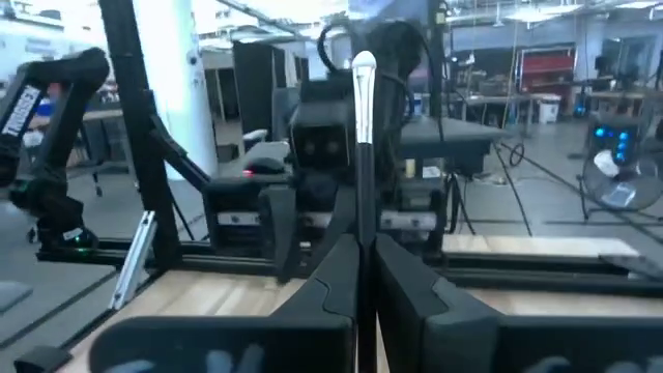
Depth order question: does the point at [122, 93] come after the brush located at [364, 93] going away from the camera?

Yes.

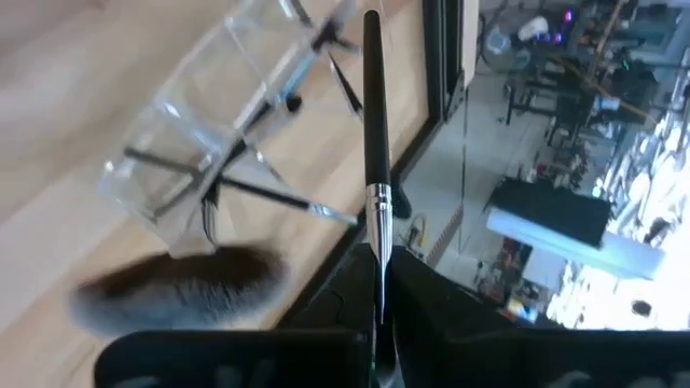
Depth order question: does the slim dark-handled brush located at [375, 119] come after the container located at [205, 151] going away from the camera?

No.

